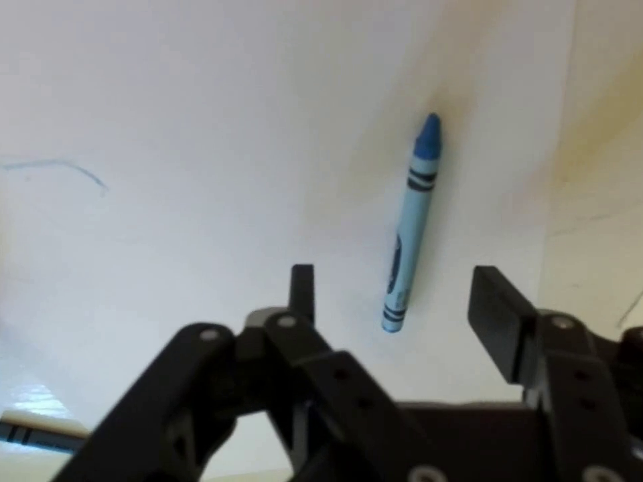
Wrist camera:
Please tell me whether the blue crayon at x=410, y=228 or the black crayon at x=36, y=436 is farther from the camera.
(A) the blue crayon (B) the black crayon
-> (B)
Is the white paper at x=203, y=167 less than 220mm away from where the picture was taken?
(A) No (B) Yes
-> (B)
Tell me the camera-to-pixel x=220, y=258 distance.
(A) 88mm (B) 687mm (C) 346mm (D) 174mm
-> (D)
